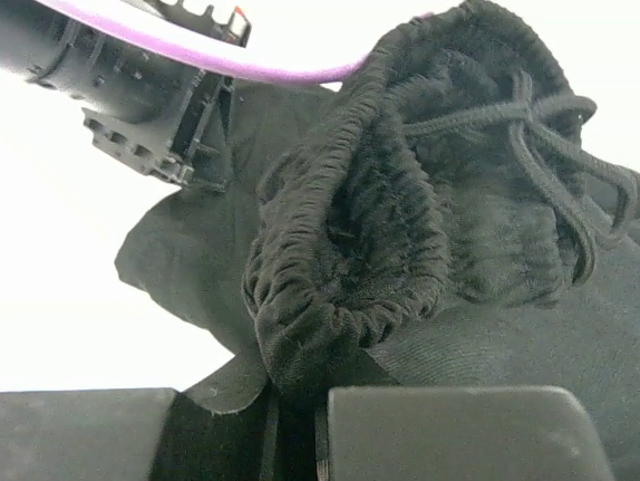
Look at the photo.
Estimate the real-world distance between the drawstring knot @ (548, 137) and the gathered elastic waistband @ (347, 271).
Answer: It comes to 8.6 centimetres.
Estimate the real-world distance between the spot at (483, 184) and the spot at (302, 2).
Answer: It comes to 25.9 centimetres.
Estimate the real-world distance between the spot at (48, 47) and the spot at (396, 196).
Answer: It comes to 14.1 centimetres.
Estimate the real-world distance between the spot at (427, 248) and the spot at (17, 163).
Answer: It comes to 37.2 centimetres.
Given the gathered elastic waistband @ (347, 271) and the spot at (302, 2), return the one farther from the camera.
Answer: Probably the spot at (302, 2).
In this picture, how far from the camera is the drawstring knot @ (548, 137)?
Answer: I'd estimate 15.3 centimetres.
